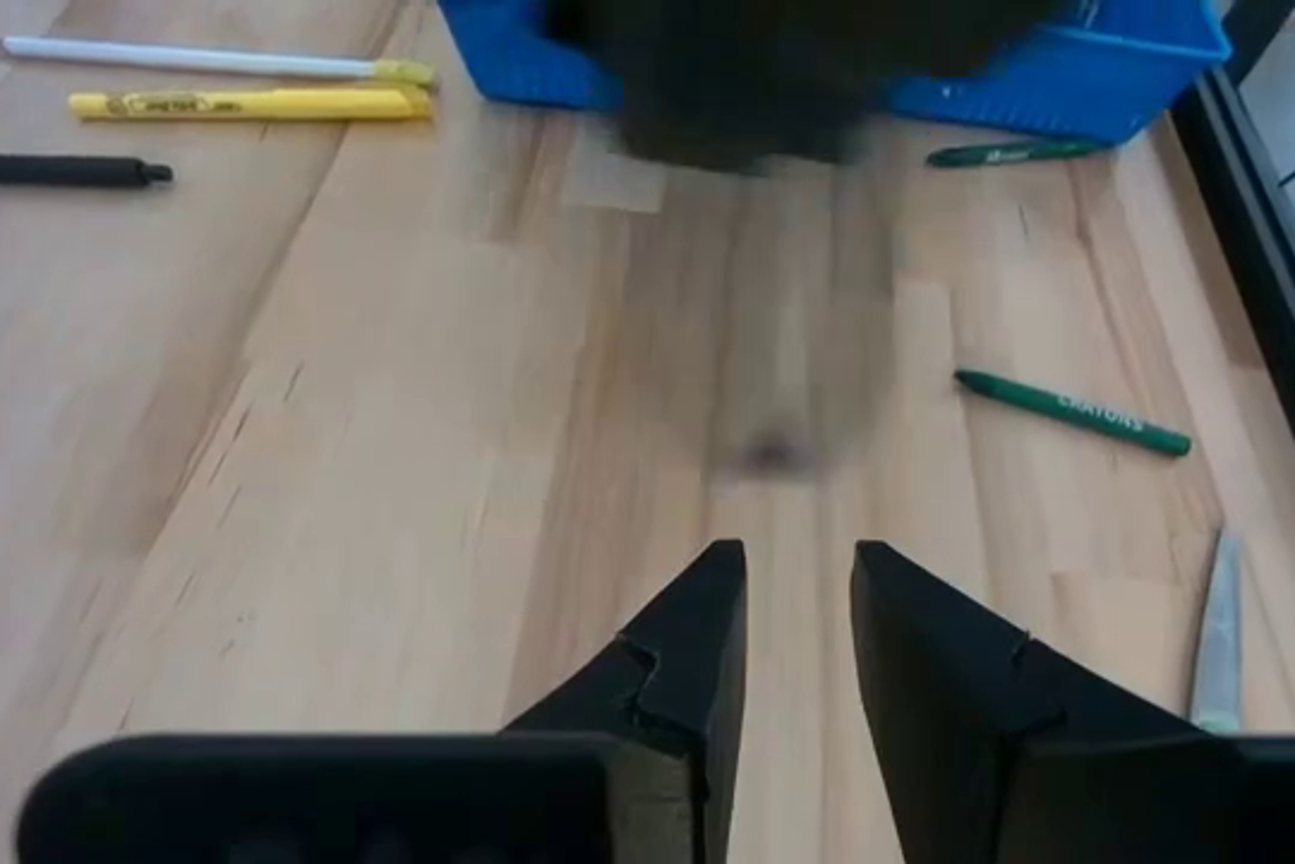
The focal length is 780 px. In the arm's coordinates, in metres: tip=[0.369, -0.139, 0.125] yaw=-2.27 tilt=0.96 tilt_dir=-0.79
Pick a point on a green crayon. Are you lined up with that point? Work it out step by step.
Green crayon: at (1073, 411)
Spot straight below the gripper: (708, 762)
Error right in the image ~ 0.131 m
Error up in the image ~ 0.122 m
Image right, in the arm's axes = (cos(yaw), sin(yaw)) = (cos(-2.27), sin(-2.27)) = (-0.644, -0.765)
Image up, in the arm's axes = (-sin(yaw), cos(yaw)) = (0.765, -0.644)
Move = error right * image right + error up * image up = 0.131 * (-0.644, -0.765) + 0.122 * (0.765, -0.644) = (0.009, -0.179) m
Goal = tip + move = (0.369, -0.139) + (0.009, -0.179) = (0.378, -0.318) m
Distance to move = sqrt(0.009**2 + (-0.179)**2) = 0.179 m
Lined up (within 0.02 m)? 0.179 >= 0.02, so no
